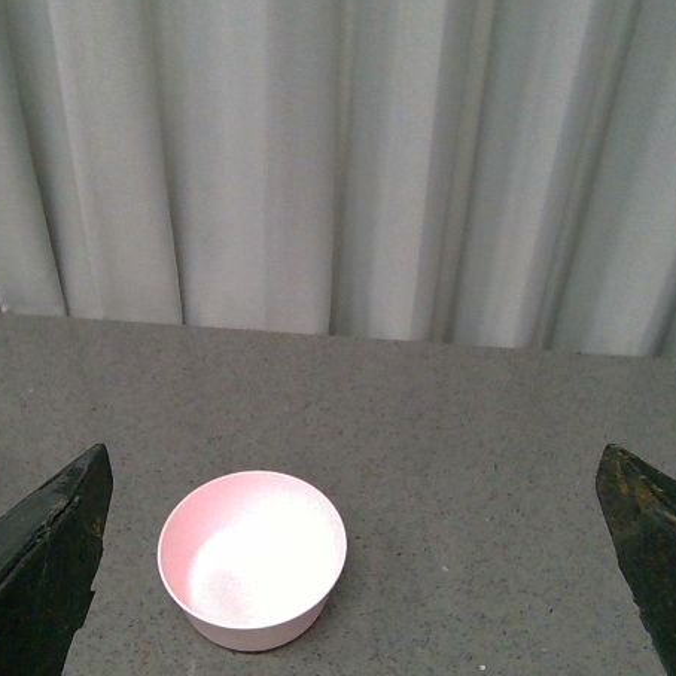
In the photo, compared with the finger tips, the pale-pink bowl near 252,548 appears lower.
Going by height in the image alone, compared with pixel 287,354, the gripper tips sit lower.
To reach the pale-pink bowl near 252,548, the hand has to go left.
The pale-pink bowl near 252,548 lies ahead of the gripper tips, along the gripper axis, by 9 in.
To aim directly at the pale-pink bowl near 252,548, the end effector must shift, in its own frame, down.
